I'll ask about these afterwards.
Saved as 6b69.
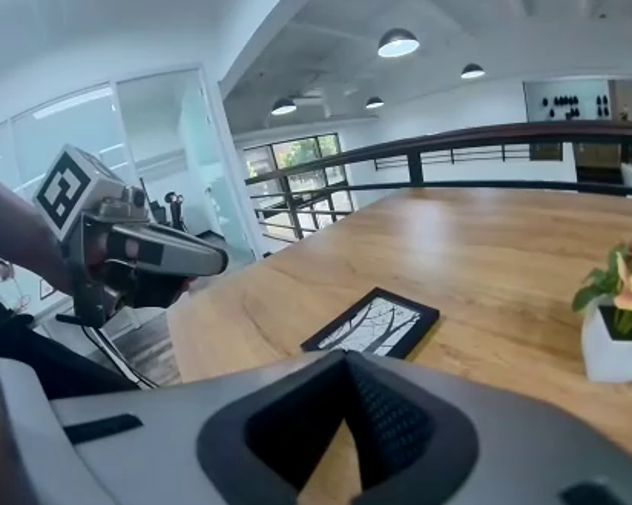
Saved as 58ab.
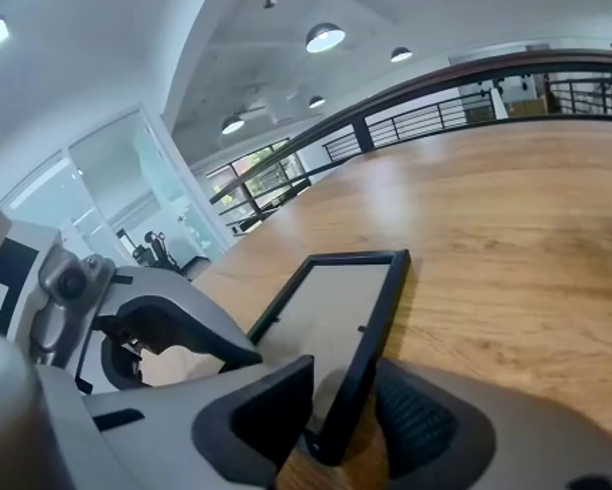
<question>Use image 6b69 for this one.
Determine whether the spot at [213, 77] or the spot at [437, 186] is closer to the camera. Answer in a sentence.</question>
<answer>The spot at [437, 186] is in front.</answer>
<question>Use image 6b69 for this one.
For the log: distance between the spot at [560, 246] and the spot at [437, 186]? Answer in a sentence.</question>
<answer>They're about 0.71 meters apart.</answer>
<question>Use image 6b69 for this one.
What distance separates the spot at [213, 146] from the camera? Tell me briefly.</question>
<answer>Around 2.41 meters.</answer>
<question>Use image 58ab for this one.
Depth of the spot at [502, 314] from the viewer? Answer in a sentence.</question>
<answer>It's roughly 0.08 meters from the lens.</answer>
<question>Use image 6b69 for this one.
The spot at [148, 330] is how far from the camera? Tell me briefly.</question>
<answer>Depth: 1.97 meters.</answer>
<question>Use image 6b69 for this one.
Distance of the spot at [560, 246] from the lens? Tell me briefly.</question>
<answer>Roughly 0.30 meters from the viewpoint.</answer>
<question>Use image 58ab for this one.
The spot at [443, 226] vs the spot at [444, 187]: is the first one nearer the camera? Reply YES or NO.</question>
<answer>YES</answer>
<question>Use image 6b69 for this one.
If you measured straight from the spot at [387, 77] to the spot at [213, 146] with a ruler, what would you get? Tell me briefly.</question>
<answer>4.91 meters</answer>
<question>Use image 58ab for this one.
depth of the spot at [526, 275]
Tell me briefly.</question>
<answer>Roughly 0.08 meters from the viewpoint.</answer>
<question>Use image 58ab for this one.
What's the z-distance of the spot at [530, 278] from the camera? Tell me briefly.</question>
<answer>About 0.08 meters from the camera.</answer>
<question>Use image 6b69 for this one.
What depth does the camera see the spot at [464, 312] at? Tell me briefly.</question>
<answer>0.27 meters or so.</answer>
